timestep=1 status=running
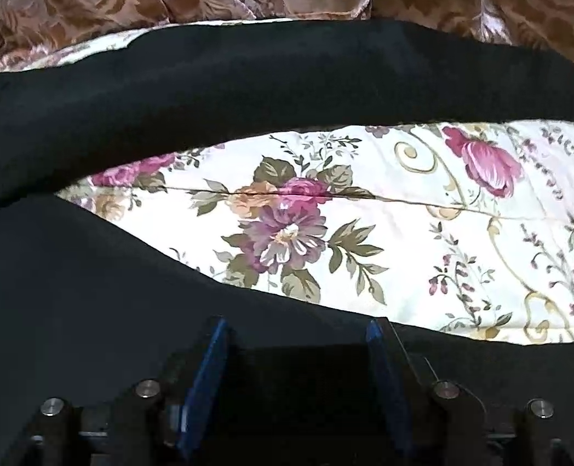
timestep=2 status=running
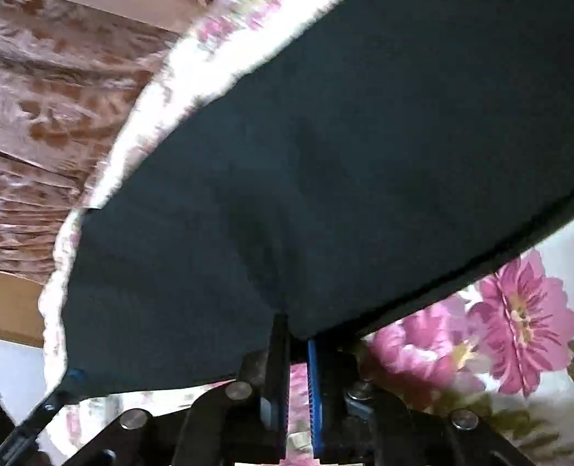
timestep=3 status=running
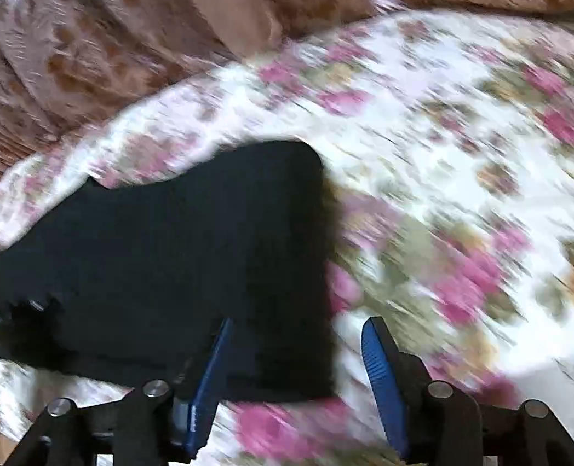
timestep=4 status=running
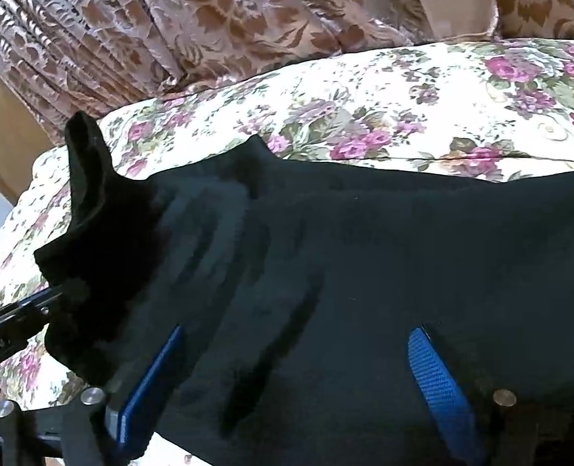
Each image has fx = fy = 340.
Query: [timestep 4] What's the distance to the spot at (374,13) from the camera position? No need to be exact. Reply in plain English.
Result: 397 mm, roughly.
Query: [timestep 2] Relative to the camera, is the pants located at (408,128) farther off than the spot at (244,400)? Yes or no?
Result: Yes
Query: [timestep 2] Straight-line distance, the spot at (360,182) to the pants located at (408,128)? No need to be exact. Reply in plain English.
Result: Close to 26 mm.
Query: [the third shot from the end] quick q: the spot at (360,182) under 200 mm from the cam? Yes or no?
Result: Yes
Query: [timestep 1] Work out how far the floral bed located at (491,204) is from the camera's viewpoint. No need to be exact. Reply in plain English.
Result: About 190 mm from the camera.
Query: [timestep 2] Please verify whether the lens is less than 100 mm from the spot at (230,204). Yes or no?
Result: No
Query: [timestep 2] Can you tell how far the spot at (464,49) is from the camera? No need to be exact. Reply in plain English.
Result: That's 96 mm.
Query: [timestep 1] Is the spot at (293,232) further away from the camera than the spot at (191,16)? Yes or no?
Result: No
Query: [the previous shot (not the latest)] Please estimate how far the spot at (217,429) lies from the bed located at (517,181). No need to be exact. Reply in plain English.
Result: About 294 mm, straight-line.
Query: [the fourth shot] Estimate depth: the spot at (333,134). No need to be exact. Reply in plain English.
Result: Approximately 322 mm.
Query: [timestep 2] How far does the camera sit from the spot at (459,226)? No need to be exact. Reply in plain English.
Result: It's about 87 mm away.
